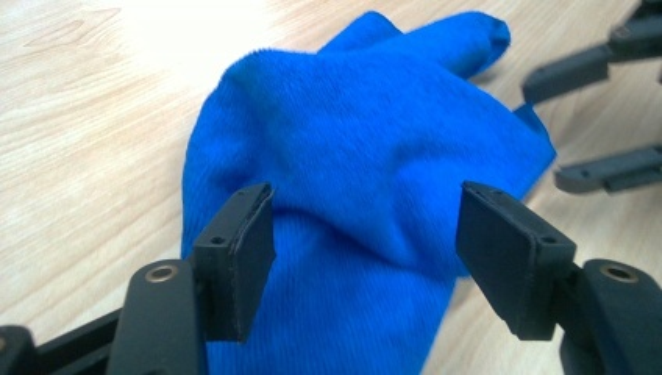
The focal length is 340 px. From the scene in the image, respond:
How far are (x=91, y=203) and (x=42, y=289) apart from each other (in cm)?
4.1

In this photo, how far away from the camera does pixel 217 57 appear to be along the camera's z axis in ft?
0.718

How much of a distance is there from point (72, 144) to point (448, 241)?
19.2 cm

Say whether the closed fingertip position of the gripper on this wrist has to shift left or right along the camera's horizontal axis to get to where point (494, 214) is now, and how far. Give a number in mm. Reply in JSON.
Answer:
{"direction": "right", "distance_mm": 30}

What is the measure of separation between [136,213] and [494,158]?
0.174 metres

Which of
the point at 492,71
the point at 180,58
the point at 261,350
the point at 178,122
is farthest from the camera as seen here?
the point at 492,71

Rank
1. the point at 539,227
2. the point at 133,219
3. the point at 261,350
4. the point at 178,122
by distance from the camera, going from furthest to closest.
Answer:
the point at 178,122 → the point at 133,219 → the point at 261,350 → the point at 539,227

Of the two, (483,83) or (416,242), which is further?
(483,83)

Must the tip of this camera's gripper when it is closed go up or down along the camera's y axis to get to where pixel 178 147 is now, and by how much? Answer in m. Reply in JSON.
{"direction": "up", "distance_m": 0.029}

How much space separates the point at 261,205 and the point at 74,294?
0.355 ft

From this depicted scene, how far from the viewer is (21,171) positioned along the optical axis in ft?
0.541

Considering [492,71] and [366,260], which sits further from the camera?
[492,71]

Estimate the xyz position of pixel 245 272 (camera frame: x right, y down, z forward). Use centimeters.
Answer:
(-1.9, 1.9, 7.4)

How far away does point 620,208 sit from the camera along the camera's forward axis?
0.186 m

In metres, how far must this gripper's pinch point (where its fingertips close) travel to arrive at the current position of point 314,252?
0.039

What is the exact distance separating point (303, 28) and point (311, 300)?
192 millimetres

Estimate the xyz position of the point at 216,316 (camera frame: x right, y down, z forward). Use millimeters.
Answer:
(-24, 27, 70)

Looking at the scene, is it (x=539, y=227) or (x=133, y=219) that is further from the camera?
(x=133, y=219)

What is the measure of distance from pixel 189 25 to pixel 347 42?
0.112 metres

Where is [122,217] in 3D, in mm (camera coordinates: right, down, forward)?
(-98, 14, 157)

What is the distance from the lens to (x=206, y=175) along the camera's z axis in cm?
14.3

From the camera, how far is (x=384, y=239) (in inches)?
5.63

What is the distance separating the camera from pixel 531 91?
183 millimetres

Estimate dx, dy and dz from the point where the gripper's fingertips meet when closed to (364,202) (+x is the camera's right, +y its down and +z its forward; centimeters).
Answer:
(0.4, -0.1, 2.5)

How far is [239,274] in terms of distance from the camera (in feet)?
0.231

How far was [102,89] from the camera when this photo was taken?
0.643 feet

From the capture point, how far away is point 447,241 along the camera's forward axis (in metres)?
0.142
